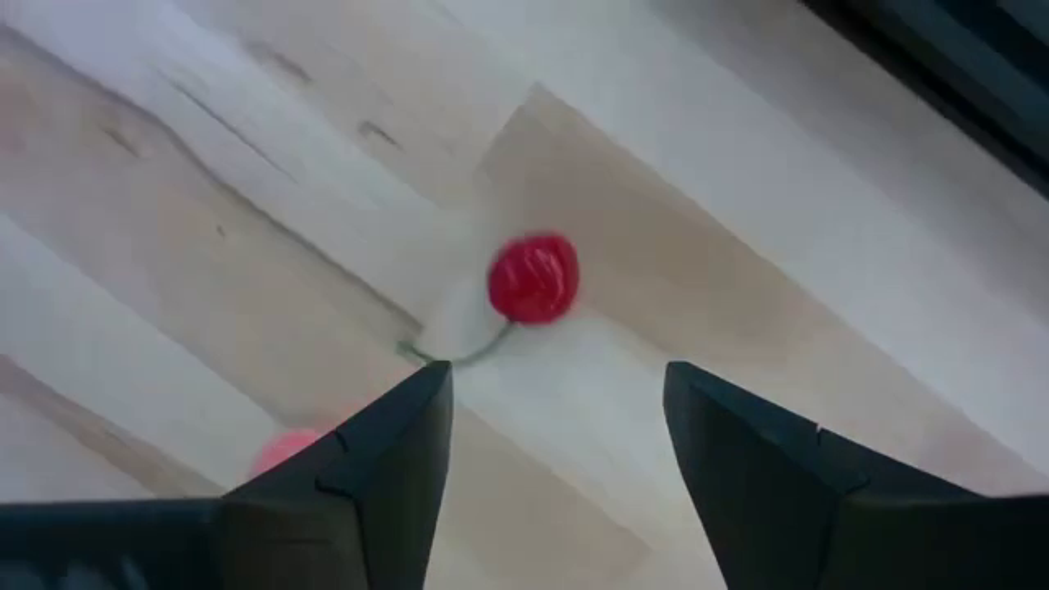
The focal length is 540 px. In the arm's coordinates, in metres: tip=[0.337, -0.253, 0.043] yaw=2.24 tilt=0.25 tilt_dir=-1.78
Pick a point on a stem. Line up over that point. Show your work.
Stem: at (499, 338)
Going straight down, the gripper lands at: (585, 329)
Error right in the image ≈ -0.025 m
Error up in the image ≈ -0.004 m
Image right, in the arm's axes = (cos(yaw), sin(yaw)) = (cos(2.24), sin(2.24)) = (-0.620, 0.784)
Image up, in the arm's axes = (-sin(yaw), cos(yaw)) = (-0.784, -0.620)
Move = error right * image right + error up * image up = -0.025 * (-0.620, 0.784) + (-0.004) * (-0.784, -0.620) = (0.019, -0.017) m
New position = tip + move = (0.337, -0.253) + (0.019, -0.017) = (0.356, -0.270) m
Length of the move = sqrt(0.019^2 + (-0.017)^2) = 0.025 m
Already lined up (within 0.02 m)? 0.025 >= 0.02, so no
